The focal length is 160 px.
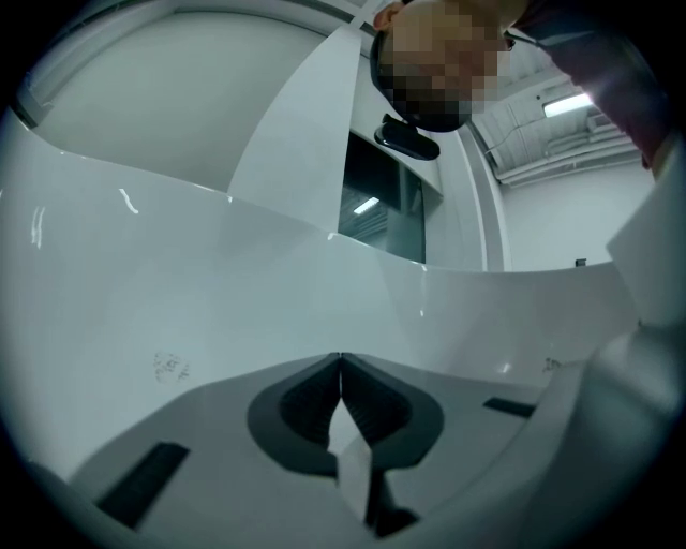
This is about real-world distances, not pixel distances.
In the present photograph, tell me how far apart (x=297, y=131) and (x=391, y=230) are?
0.896m

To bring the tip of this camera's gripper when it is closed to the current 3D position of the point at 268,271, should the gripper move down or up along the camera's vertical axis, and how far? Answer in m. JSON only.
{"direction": "up", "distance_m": 0.060}

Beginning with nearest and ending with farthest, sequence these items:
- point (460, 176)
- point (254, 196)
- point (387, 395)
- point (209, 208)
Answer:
point (387, 395) < point (209, 208) < point (254, 196) < point (460, 176)

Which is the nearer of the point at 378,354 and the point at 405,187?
the point at 378,354

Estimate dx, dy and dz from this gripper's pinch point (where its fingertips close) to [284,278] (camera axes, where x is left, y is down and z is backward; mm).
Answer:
(92, -51, -116)

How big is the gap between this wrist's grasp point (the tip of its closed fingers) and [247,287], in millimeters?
170

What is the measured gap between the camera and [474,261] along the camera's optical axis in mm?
827

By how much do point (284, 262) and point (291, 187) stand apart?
164mm

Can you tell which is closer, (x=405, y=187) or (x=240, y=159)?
(x=240, y=159)

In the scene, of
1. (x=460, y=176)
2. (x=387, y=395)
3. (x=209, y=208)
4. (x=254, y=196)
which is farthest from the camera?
(x=460, y=176)

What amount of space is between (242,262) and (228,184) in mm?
156

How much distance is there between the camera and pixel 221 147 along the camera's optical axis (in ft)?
1.099

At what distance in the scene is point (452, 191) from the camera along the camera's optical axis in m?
0.908

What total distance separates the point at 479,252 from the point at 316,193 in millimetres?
1011

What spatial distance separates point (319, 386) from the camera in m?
0.080

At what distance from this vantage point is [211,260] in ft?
0.590

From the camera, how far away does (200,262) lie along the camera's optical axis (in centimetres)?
17.3

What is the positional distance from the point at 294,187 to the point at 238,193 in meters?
0.106

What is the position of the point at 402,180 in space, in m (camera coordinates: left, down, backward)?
(-0.438, -0.706, -1.047)

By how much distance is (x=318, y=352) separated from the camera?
238 millimetres

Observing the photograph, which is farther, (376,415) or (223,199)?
(223,199)

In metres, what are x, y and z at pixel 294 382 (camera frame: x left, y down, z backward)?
(0.023, 0.049, -0.066)

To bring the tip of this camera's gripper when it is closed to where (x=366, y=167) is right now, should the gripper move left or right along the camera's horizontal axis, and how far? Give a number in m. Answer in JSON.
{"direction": "right", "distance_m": 0.142}

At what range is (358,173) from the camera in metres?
0.919

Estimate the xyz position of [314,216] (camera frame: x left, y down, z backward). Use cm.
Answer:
(5.6, -12.0, -30.6)

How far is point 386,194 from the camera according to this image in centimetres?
102.8

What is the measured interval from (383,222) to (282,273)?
0.998 meters
